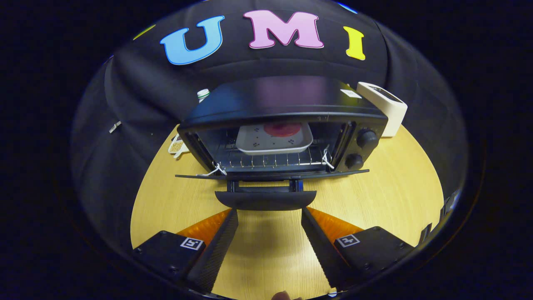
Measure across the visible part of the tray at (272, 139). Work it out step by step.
True size ~ 15.4 cm
Edge pixels: (236, 140), (312, 136)
Apparent size = sqrt((312 - 236)**2 + (140 - 136)**2) = 76 px
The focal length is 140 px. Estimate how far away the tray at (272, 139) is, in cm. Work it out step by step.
Depth = focal length * true size / apparent size = 140 * 15.4 / 76 = 28.4 cm
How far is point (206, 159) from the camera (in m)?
0.217
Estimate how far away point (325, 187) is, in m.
0.265
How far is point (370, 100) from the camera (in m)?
0.349
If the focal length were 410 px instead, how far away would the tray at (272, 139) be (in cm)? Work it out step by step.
Depth = focal length * true size / apparent size = 410 * 15.4 / 76 = 83.1 cm
